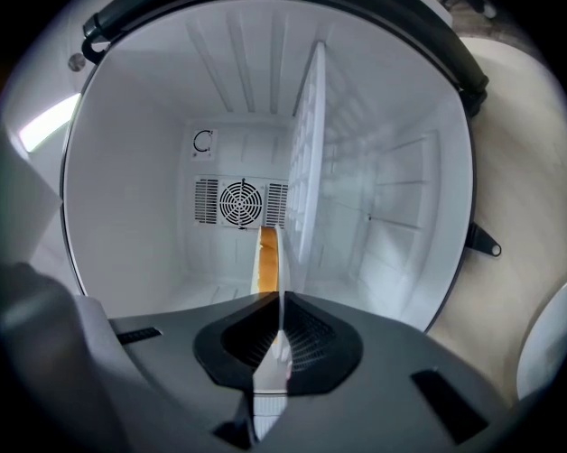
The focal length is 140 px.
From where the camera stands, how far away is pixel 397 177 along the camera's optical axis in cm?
17.7

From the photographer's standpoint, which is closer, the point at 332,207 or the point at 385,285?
the point at 385,285

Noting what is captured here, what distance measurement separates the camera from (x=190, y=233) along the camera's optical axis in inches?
9.97

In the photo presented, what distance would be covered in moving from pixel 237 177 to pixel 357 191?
0.801ft

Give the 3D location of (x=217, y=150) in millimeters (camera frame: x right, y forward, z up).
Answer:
(-128, 229, 148)

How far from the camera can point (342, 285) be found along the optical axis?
0.276 meters

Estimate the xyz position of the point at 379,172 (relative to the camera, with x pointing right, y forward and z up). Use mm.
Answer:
(181, 216, 102)

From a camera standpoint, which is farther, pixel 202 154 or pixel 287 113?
pixel 202 154

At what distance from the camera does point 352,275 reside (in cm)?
27.4

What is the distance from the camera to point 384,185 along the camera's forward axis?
0.208 metres

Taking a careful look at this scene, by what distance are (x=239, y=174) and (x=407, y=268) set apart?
0.321 metres

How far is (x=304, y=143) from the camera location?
0.125 metres

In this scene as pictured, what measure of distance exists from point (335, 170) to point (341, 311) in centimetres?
25.7

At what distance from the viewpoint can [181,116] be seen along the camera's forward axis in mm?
172

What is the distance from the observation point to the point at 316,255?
0.286 meters

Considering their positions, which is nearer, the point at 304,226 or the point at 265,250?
the point at 304,226

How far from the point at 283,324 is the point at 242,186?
0.223 meters
